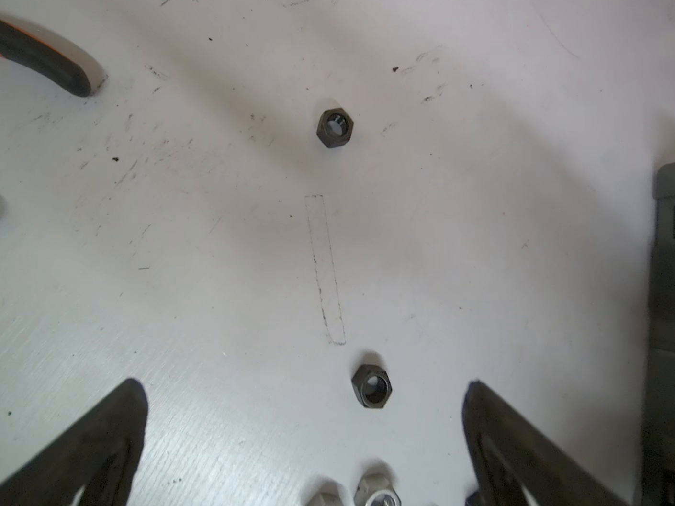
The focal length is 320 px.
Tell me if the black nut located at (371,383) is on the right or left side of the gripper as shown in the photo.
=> Right
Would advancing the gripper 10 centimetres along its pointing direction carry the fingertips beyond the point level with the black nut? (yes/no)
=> Yes
